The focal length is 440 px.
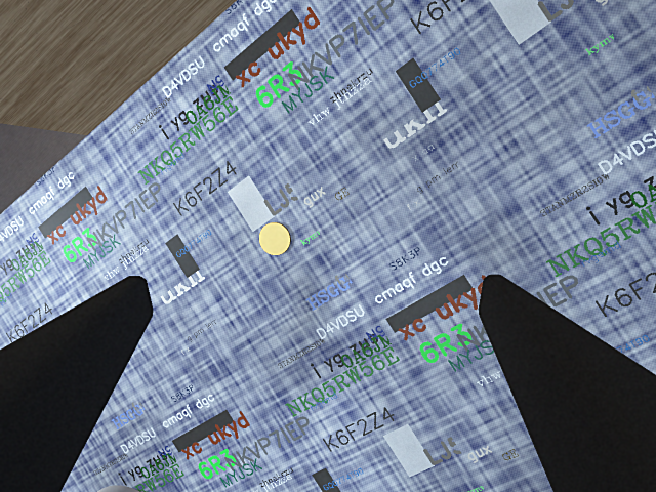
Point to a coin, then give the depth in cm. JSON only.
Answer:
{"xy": [275, 239], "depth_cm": 32.1}

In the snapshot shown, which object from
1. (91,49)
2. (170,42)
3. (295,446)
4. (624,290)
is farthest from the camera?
(170,42)

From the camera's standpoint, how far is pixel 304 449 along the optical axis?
34.0 cm

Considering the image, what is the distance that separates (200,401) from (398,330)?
0.567 ft

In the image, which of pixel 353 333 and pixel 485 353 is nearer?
pixel 485 353

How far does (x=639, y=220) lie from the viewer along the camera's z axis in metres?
0.265

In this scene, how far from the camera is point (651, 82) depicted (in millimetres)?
254

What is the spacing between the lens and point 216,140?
0.325 meters

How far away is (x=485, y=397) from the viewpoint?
30.1 cm

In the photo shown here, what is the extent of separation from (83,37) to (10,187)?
3.372 feet

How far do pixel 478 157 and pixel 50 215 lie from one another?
34.0 cm

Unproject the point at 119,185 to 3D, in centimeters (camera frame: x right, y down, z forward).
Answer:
(-16.5, -4.8, 35.0)

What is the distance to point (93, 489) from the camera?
398 millimetres

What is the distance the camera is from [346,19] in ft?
0.955

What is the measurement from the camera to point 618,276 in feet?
0.892

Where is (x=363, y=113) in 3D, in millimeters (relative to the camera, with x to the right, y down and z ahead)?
(24, -89, 296)

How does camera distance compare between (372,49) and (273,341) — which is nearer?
(372,49)

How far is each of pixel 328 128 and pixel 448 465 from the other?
0.252 metres
